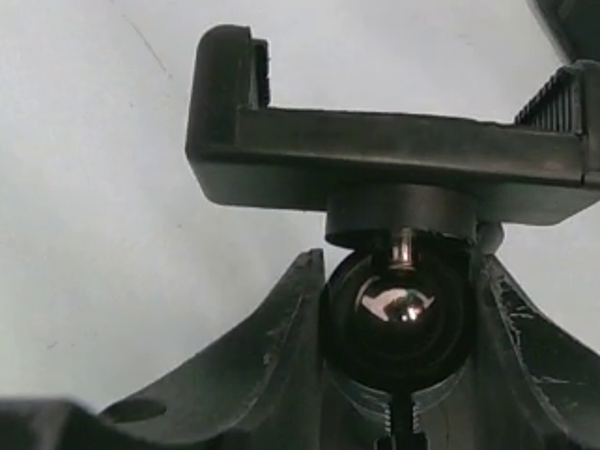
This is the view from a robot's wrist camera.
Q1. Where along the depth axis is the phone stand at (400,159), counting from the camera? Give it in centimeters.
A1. 12.3 centimeters

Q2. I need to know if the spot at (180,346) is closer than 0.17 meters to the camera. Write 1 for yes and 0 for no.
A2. 0

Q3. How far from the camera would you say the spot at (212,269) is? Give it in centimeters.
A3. 31.0 centimeters

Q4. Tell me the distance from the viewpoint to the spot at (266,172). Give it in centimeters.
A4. 12.8 centimeters

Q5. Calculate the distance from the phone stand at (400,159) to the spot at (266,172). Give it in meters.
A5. 0.023 meters

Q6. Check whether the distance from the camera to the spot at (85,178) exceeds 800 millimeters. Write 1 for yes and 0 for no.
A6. 0

